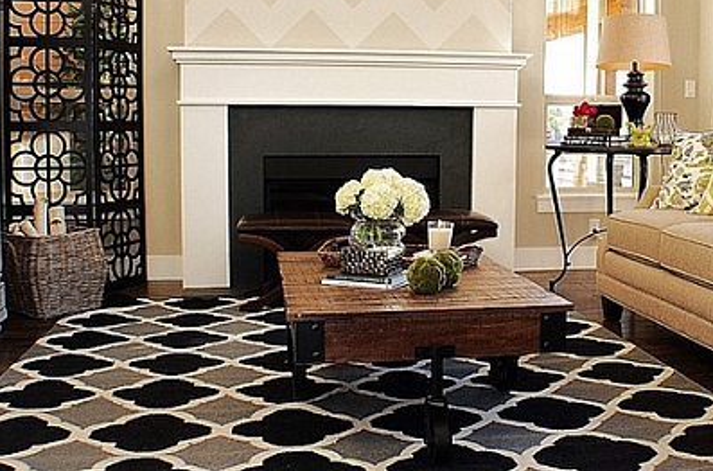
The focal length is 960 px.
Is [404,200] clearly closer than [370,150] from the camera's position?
Yes

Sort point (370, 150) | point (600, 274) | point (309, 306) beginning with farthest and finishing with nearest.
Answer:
point (370, 150) → point (600, 274) → point (309, 306)

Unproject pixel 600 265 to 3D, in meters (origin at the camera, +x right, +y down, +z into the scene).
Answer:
(1.18, 0.14, 4.56)

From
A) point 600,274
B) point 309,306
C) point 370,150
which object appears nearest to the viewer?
point 309,306

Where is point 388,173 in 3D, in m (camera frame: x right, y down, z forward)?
(0.11, -0.22, 3.33)

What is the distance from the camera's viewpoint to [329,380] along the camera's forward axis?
11.7ft

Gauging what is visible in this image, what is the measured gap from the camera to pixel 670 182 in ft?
14.6

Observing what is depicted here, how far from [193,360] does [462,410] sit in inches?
47.8

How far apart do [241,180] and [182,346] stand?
1609 millimetres

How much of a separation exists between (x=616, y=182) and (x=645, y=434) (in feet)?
11.2

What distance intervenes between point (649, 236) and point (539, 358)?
753 mm

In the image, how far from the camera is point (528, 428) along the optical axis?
3.00m

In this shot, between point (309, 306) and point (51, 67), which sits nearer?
point (309, 306)

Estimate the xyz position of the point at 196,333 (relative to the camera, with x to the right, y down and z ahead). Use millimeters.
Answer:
(-704, 432, 4361)

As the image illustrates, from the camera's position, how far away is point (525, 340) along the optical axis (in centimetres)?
286

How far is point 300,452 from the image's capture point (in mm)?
2834

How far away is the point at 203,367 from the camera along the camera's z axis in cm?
378

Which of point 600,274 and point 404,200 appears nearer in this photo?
point 404,200

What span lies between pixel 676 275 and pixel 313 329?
1748 millimetres

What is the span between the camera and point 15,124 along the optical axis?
16.5ft

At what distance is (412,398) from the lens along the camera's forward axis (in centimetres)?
335

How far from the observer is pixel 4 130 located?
4.98 m

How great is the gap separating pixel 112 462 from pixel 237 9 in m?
3.35
